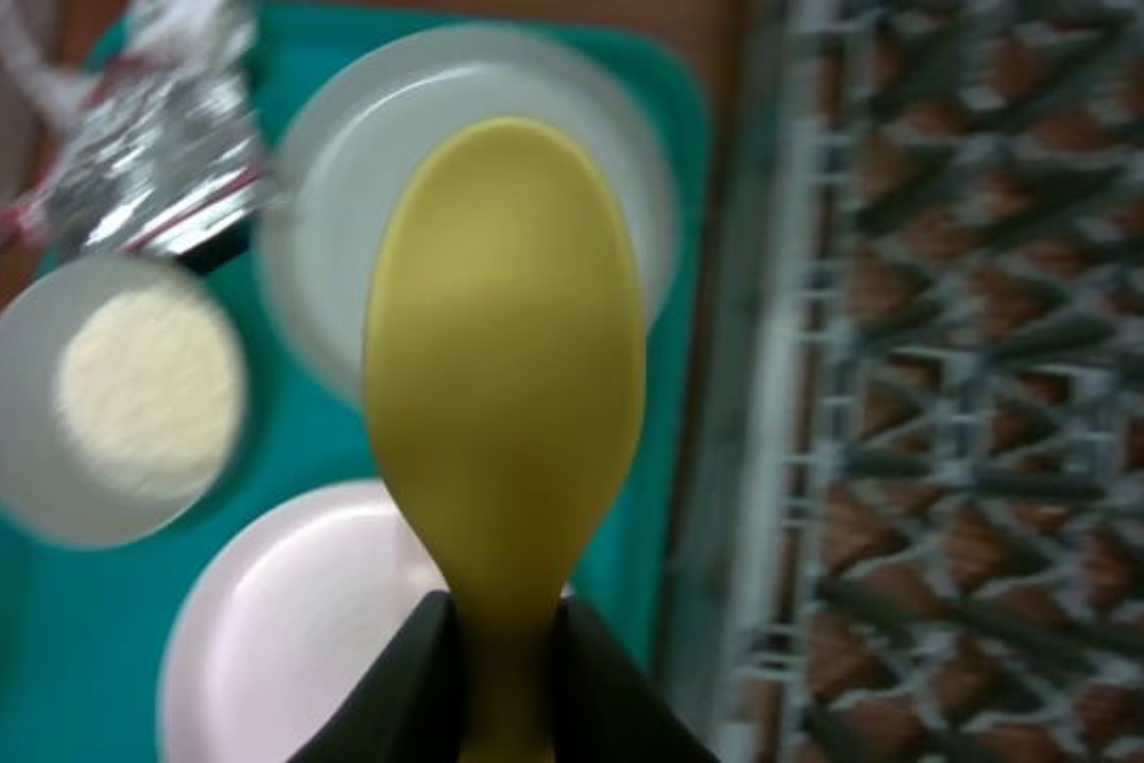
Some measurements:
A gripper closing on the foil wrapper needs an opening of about 83 mm.
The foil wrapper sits 291 mm from the camera.
